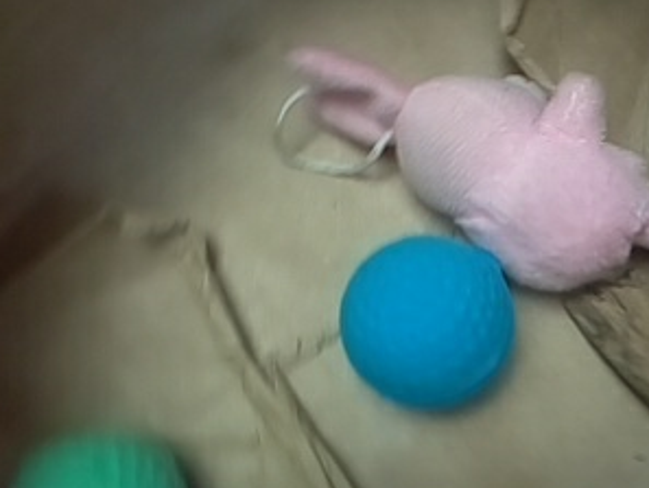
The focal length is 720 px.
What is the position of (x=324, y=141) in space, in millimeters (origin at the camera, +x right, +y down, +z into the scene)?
(0, -27, 197)

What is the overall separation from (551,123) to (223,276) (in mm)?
91

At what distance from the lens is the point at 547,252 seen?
16.2 centimetres

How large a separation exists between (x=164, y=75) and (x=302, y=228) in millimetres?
53

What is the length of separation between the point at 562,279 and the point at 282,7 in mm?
104

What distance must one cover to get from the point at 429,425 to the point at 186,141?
0.098 m

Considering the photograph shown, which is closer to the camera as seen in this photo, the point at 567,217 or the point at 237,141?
the point at 567,217

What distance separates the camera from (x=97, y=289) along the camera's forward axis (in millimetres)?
192

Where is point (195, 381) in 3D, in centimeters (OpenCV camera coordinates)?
(-3.3, 3.5, 18.7)

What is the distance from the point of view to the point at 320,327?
188 mm

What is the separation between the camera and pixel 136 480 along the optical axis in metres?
0.162

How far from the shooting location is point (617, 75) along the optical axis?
193mm

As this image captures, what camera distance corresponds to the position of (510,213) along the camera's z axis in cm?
16.3

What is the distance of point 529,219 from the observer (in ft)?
0.528

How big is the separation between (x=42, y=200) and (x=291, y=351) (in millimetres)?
75

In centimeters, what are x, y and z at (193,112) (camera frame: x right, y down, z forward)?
(-3.5, -3.5, 20.0)

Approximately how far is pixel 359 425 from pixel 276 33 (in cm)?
10.6

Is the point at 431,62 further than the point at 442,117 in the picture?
Yes

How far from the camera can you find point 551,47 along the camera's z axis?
18.9 centimetres

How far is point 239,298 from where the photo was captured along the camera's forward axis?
19.2 cm
